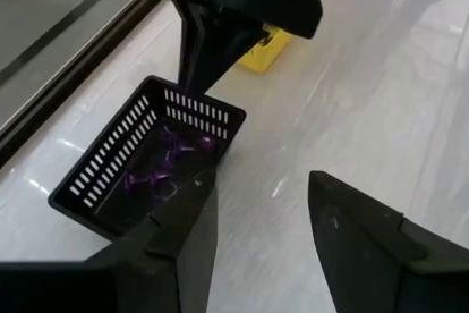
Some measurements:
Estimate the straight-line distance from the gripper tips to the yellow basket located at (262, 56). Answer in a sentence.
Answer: The gap is 30.8 cm.
